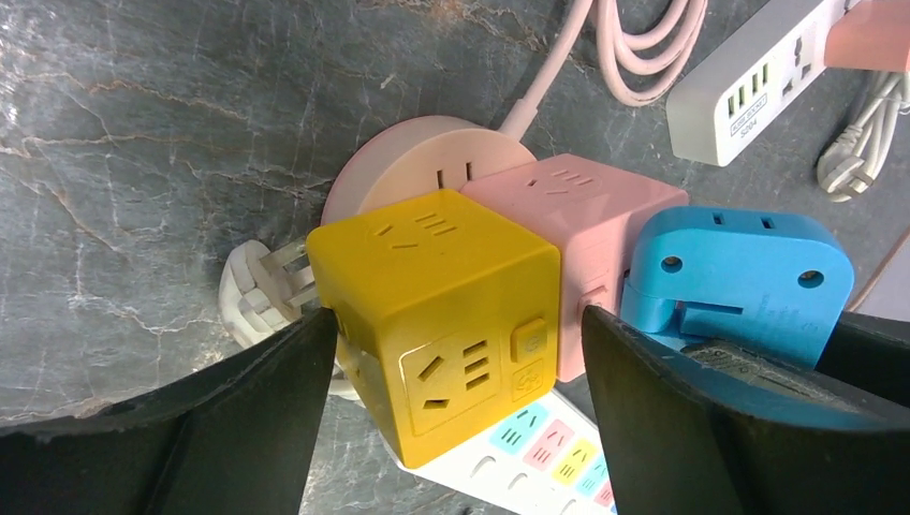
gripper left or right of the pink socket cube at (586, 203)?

Left

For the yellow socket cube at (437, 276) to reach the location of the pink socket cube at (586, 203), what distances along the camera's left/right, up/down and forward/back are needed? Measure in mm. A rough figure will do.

Right: 47 millimeters; up: 23 millimeters; forward: 32 millimeters

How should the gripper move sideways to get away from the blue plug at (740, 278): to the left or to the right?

Left

